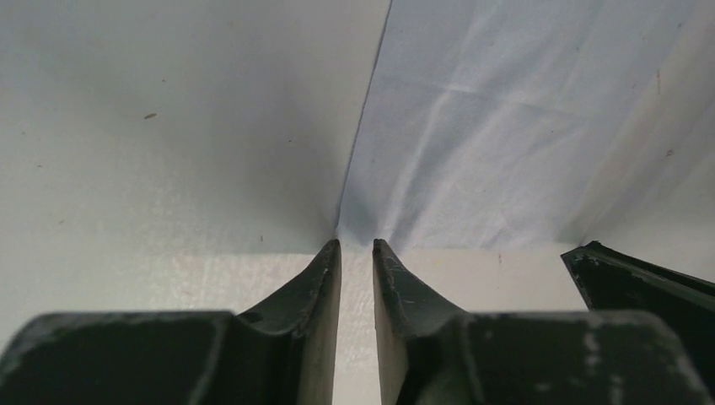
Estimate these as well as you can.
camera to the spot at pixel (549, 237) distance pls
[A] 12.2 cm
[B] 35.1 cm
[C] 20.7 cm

C

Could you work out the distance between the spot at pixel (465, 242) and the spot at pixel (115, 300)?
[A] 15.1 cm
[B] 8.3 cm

A

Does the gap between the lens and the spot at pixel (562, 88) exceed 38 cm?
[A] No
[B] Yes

A

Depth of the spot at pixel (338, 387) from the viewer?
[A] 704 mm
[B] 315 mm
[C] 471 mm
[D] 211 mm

D

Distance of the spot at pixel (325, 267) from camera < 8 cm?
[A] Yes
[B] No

B

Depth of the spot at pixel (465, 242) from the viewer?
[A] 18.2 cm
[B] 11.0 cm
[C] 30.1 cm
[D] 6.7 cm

A

